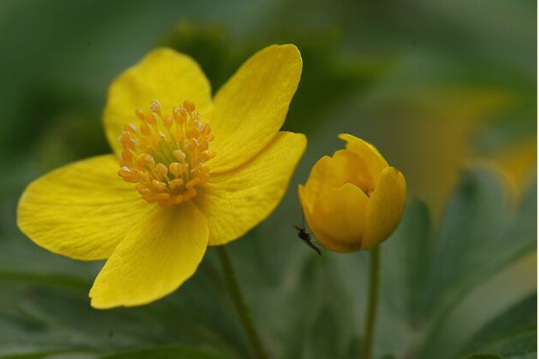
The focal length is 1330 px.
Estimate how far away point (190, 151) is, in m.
0.097
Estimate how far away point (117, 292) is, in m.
0.091
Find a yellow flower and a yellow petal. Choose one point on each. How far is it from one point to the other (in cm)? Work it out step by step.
Yellow flower: pixel (170, 174), depth: about 9.9 cm
Yellow petal: pixel (80, 208), depth: about 9.9 cm
Gap across the image: about 0.7 cm
Depth gap = 9.9 - 9.9 = 0.0 cm
Distance = sqrt(gap across the image^2 + depth gap^2) = sqrt(0.7^2 + 0.0^2) = 0.7 cm
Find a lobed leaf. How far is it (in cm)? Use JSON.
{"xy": [69, 337], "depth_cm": 10.1}
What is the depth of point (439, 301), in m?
0.108
